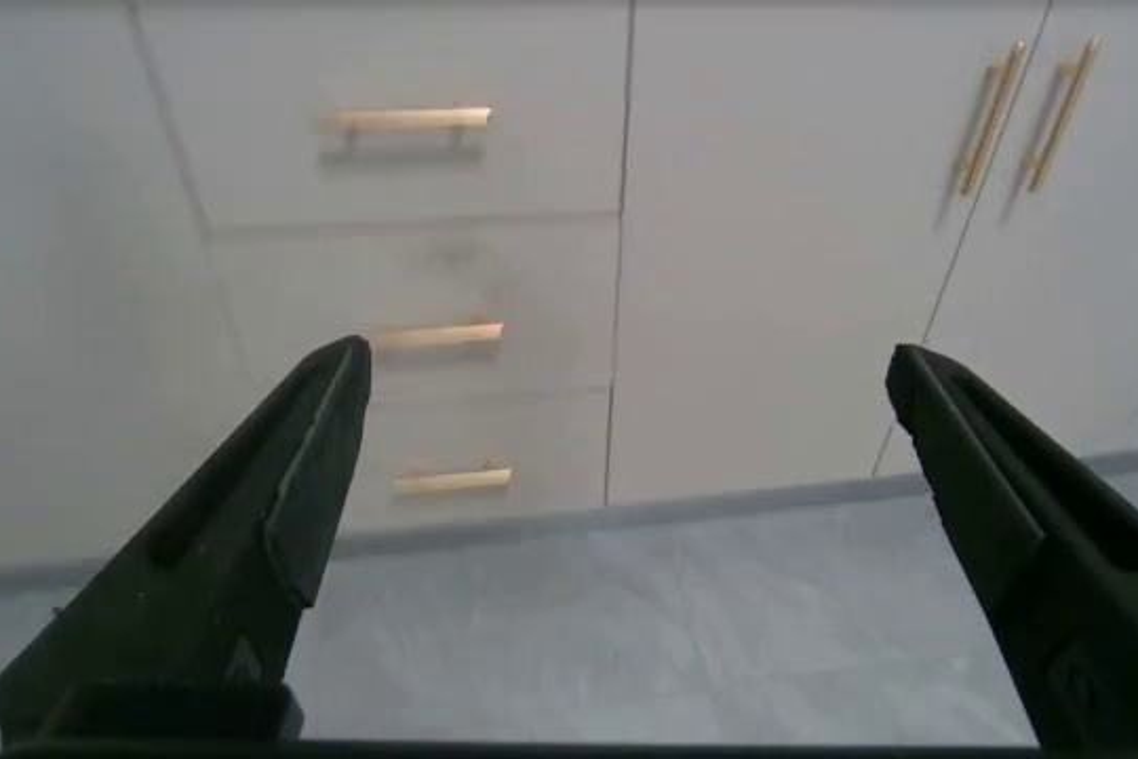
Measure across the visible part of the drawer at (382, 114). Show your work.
Real size ≈ 37.4 cm
Opposite edges: (174, 116), (623, 113)
Size in pixels = sqrt((623 - 174)^2 + (116 - 113)^2) = 449 px
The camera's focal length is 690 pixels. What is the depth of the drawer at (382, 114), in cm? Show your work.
Depth = focal length * real size / size in pixels = 690 * 37.4 / 449 = 57.5 cm
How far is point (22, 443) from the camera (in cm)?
74.0
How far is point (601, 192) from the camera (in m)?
0.66
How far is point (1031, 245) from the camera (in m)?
0.79
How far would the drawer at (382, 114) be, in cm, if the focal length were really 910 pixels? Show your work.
Depth = focal length * real size / size in pixels = 910 * 37.4 / 449 = 75.8 cm
